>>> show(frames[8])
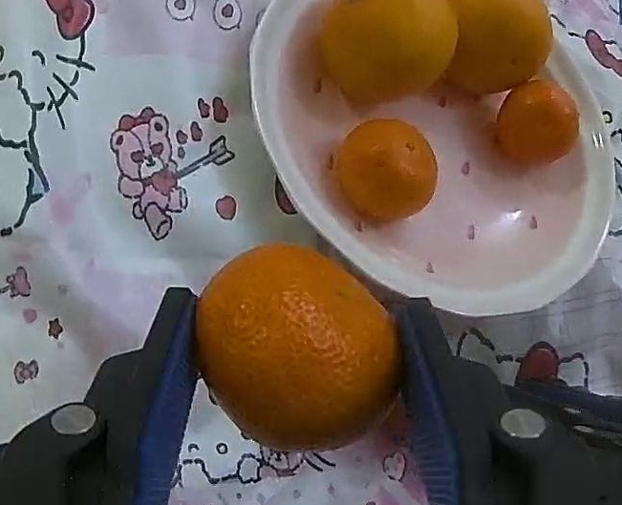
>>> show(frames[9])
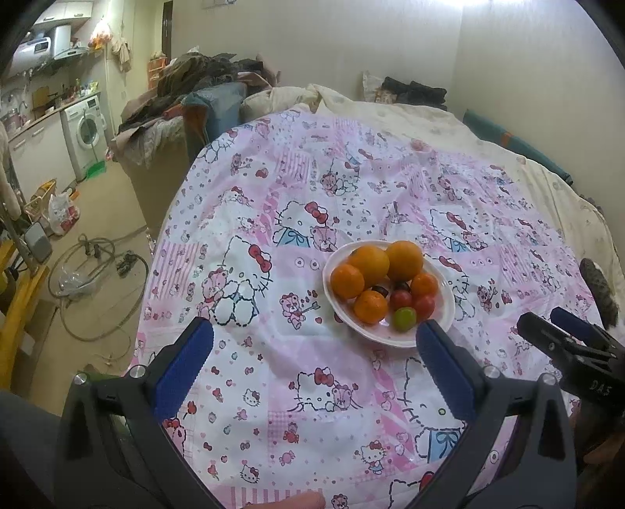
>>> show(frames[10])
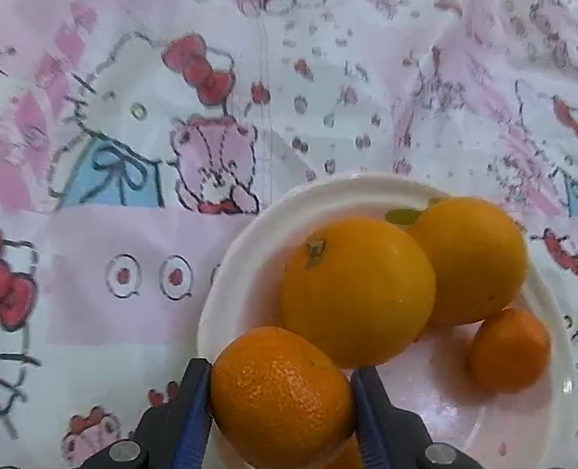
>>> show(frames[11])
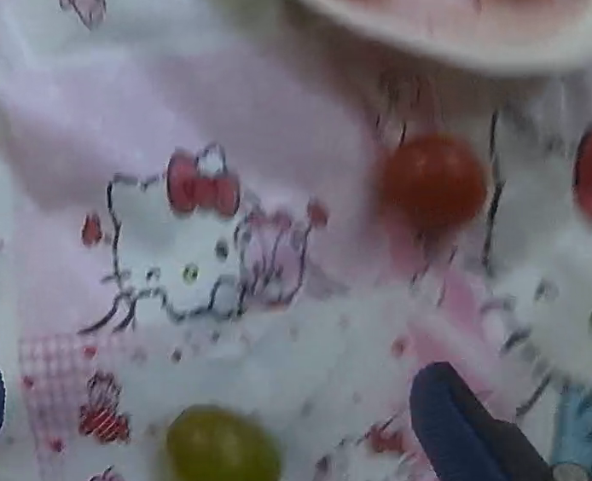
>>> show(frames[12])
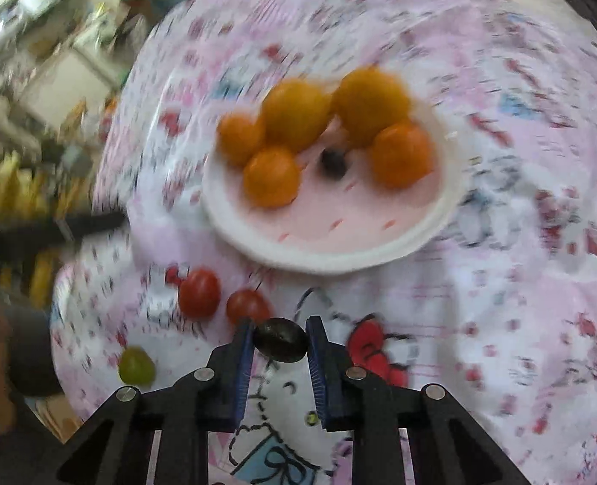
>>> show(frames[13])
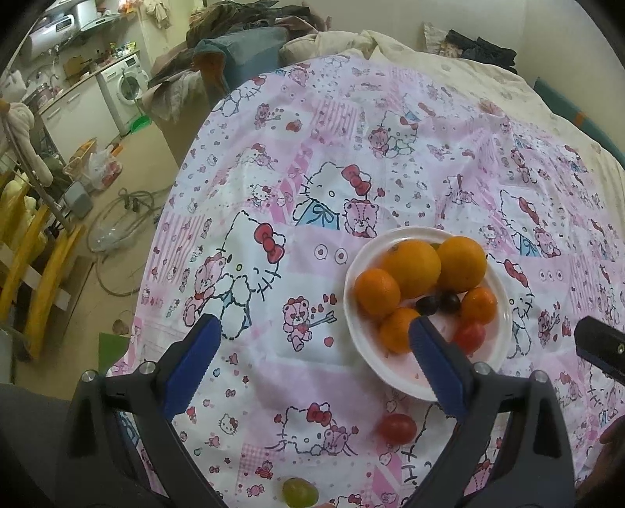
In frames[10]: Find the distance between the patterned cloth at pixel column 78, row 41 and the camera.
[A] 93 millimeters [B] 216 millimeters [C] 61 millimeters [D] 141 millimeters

[B] 216 millimeters

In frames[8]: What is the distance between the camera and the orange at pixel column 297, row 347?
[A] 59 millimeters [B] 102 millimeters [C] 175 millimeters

[B] 102 millimeters

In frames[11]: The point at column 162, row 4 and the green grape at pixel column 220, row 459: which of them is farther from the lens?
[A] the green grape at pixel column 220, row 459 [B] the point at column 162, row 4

[B] the point at column 162, row 4

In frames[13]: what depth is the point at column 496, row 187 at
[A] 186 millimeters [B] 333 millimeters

[B] 333 millimeters

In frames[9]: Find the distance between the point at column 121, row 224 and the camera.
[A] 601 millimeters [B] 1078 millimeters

[B] 1078 millimeters

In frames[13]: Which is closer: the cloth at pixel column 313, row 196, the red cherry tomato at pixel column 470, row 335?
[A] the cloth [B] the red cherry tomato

[B] the red cherry tomato

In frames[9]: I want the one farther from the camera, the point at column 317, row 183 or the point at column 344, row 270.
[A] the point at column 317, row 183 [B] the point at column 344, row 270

[A] the point at column 317, row 183

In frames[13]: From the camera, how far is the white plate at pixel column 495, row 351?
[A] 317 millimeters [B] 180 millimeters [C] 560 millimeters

[B] 180 millimeters

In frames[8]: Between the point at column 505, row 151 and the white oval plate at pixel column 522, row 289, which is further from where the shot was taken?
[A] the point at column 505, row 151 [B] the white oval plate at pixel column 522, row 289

[A] the point at column 505, row 151

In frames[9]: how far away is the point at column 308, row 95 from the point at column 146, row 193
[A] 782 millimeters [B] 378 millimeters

[A] 782 millimeters

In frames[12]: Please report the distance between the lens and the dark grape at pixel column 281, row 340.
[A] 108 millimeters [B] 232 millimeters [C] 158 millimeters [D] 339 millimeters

[A] 108 millimeters

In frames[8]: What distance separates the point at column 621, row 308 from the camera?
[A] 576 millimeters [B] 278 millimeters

[B] 278 millimeters

